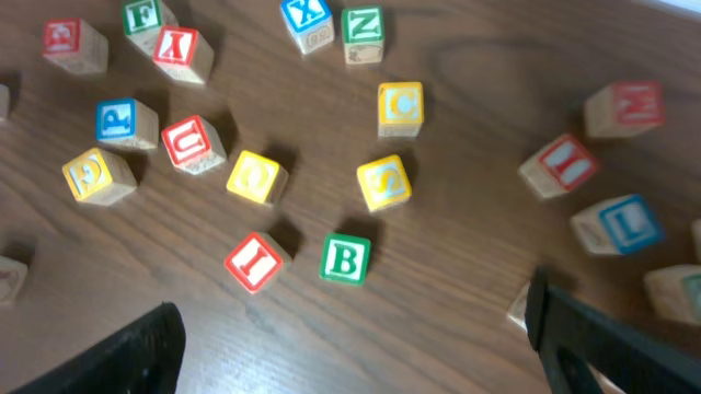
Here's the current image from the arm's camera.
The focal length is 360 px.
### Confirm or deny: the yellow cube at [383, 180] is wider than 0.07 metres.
no

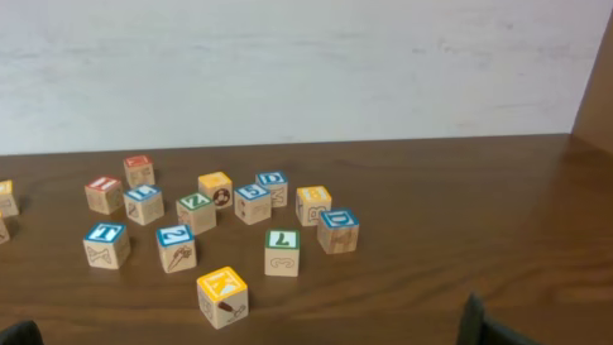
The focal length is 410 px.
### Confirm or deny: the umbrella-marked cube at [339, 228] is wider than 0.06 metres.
no

